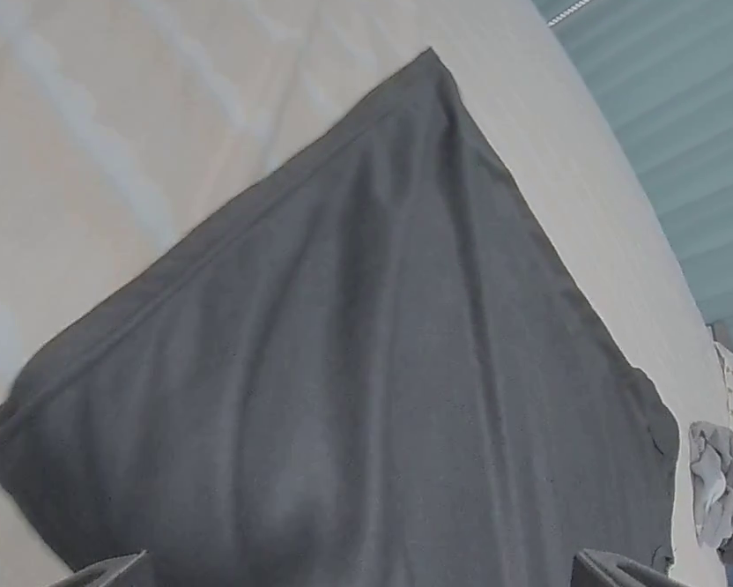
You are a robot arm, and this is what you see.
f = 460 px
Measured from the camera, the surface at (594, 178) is 0.729 m away.
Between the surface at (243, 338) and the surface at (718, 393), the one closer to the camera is the surface at (243, 338).
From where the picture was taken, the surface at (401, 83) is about 0.320 m away.
